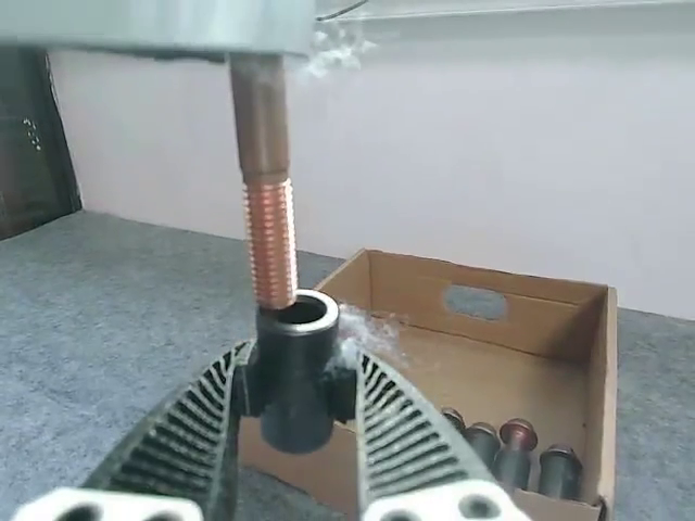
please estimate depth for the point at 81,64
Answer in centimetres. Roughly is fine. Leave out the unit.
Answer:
67
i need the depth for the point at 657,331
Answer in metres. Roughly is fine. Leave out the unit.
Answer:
0.40
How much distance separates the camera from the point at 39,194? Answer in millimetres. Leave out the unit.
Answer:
730
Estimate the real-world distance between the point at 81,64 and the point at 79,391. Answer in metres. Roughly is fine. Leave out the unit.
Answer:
0.50
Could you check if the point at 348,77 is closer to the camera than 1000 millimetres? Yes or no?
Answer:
Yes.
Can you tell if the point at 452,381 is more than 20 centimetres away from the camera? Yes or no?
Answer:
Yes.
